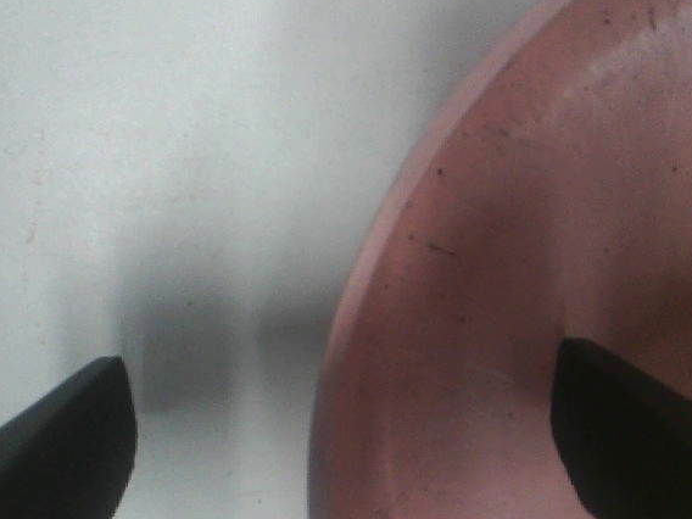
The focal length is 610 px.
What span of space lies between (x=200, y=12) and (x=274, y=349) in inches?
2.70

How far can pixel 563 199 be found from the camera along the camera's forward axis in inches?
4.69

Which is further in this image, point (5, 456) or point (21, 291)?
point (21, 291)

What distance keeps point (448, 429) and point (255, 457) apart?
42mm

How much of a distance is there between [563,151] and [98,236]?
9.2 centimetres

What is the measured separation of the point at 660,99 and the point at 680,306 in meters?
0.042

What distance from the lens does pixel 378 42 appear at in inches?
4.61

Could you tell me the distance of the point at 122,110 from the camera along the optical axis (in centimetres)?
11.6

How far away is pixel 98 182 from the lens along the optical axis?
0.118 m

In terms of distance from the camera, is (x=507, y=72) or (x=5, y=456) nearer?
(x=5, y=456)

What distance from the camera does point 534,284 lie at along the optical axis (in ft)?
0.401

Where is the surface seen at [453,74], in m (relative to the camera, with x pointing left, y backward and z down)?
(-0.021, -0.120, -0.036)

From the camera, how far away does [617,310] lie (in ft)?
0.412

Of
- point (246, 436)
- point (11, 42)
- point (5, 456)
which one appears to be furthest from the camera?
point (246, 436)

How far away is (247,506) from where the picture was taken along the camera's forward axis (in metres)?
0.137

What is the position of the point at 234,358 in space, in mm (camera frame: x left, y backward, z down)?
(24, -129, 21)

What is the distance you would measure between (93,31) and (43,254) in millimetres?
44

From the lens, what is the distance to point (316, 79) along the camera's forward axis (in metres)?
0.118

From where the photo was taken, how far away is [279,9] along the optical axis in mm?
114

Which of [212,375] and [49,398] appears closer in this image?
[49,398]

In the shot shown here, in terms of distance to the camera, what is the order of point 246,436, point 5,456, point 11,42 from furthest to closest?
point 246,436 > point 11,42 > point 5,456

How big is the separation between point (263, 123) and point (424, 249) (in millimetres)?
40

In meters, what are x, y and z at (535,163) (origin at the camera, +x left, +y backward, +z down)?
(-0.036, -0.117, -0.018)
